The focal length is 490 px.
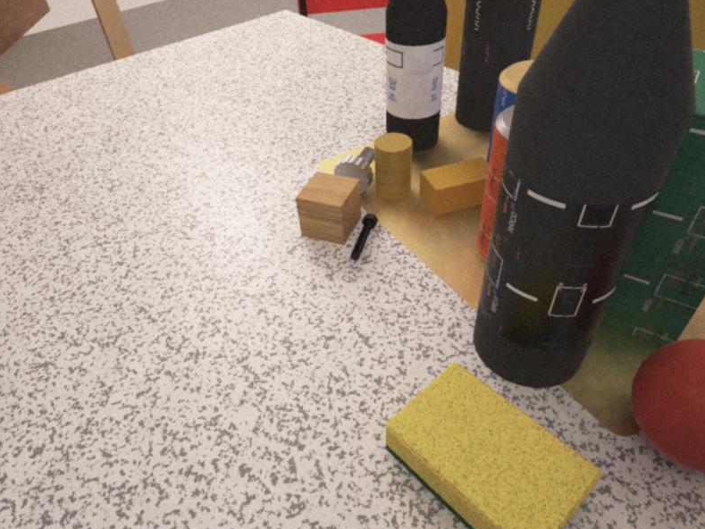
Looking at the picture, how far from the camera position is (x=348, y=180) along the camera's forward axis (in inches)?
17.43

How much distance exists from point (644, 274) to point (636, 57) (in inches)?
6.88

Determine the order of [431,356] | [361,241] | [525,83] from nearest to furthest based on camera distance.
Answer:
1. [525,83]
2. [431,356]
3. [361,241]

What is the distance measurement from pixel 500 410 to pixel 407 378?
0.072 metres

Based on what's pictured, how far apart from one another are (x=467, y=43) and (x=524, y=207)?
0.352m

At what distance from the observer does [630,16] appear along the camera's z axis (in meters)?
0.188

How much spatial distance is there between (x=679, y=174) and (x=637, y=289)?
89mm

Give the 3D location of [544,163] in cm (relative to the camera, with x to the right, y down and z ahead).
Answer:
(8.8, -4.6, 22.6)

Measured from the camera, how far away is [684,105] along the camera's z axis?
0.666ft

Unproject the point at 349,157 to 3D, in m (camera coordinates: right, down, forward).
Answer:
(-0.003, -0.104, 0.480)

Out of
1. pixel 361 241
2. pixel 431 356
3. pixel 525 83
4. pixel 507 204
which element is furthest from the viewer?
pixel 361 241

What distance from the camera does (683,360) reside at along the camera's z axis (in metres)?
0.266

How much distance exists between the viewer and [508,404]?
0.951 ft

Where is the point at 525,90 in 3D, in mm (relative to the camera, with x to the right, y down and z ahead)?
(79, -79, 226)

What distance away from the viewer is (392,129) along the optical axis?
1.792 feet

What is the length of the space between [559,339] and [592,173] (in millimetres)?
115

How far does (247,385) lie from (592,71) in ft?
0.902

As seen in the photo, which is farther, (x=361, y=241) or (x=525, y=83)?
(x=361, y=241)

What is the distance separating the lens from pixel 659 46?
190mm

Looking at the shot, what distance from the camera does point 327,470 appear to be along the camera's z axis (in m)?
0.296

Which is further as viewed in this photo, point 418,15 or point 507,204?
point 418,15

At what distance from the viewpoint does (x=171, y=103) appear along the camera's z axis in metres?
0.680

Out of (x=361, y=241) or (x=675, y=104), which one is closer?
(x=675, y=104)
